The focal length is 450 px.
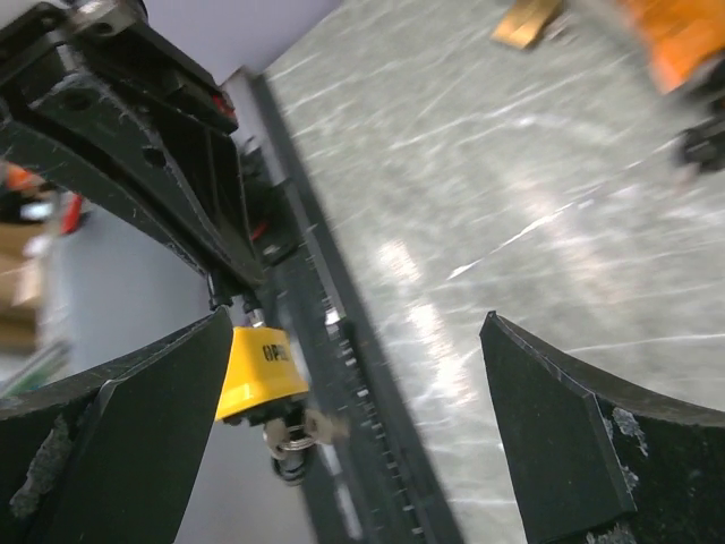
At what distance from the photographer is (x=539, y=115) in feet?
1.60

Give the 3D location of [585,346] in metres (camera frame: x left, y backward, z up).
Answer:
(-0.194, -0.400, -0.069)

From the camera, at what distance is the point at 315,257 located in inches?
22.85

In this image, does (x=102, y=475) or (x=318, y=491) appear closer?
(x=102, y=475)

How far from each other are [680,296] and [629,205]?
0.310 ft

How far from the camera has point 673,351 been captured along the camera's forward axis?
368 mm

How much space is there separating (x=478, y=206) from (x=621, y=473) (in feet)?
1.45

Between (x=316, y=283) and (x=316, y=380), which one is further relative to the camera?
(x=316, y=283)

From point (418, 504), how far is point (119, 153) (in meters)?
0.40

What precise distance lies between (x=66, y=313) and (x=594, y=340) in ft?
2.89

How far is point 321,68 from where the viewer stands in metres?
0.69

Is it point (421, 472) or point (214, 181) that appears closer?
point (214, 181)

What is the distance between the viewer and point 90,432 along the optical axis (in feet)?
0.25

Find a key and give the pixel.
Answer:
(323, 423)

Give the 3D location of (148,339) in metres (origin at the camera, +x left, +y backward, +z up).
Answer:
(0.344, -0.686, -0.108)

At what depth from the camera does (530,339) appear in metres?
0.12

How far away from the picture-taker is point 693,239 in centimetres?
38.4

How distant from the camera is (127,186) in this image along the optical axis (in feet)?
0.61
